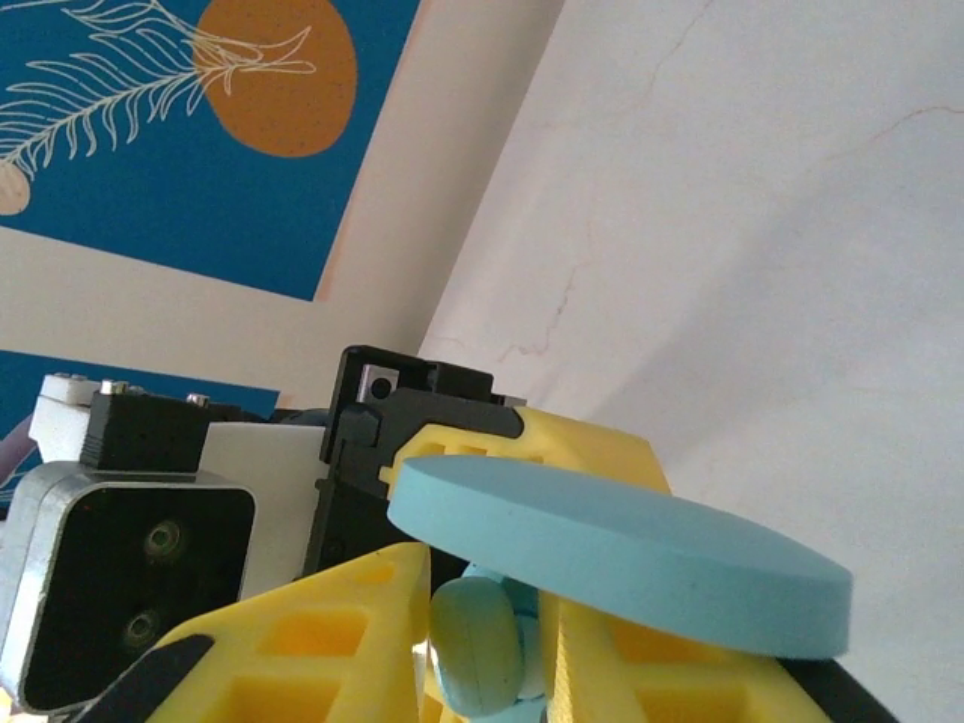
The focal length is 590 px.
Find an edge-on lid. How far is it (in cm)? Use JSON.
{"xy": [633, 559], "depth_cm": 5.8}
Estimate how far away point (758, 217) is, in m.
0.41
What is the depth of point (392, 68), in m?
0.64
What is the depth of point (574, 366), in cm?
52.9
